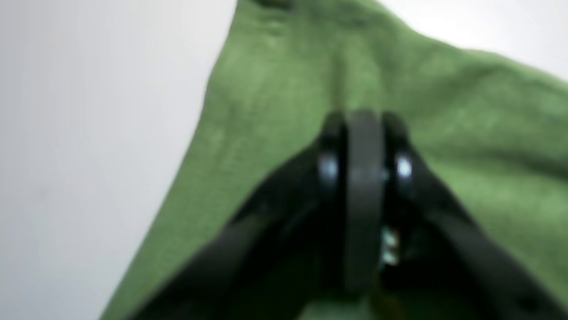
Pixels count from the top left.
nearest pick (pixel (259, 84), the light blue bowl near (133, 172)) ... Not in the image
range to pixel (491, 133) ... 126 mm
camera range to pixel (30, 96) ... 172 mm
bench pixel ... Not in this picture
